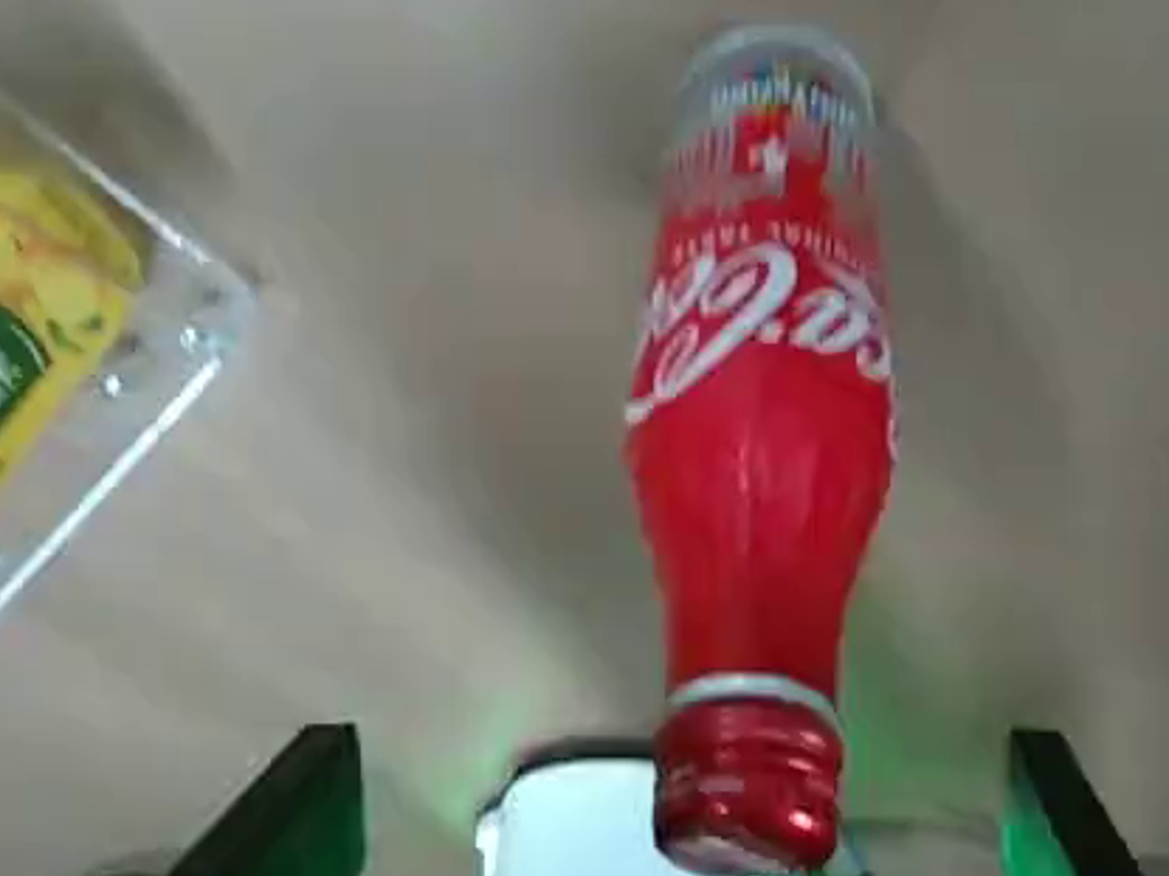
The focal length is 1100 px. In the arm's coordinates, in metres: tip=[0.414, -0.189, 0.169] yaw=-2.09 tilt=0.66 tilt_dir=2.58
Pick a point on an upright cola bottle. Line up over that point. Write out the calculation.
Upright cola bottle: at (761, 505)
Going straight down, the gripper lands at: (698, 659)
Gap right in the picture ~ 0.009 m
Gap up in the picture ~ 0.004 m
Picture right, in the arm's axes = (cos(yaw), sin(yaw)) = (cos(-2.09), sin(-2.09)) = (-0.496, -0.868)
Picture up, in the arm's axes = (-sin(yaw), cos(yaw)) = (0.868, -0.496)
Move = gap right * picture right + gap up * picture up = 0.009 * (-0.496, -0.868) + 0.004 * (0.868, -0.496) = (-0.001, -0.010) m
Target = tip + move = (0.414, -0.189) + (-0.001, -0.010) = (0.413, -0.199) m
Length of the move = sqrt((-0.001)**2 + (-0.010)**2) = 0.010 m
Lined up to begin with (within 0.02 m)? 0.010 < 0.02, so yes
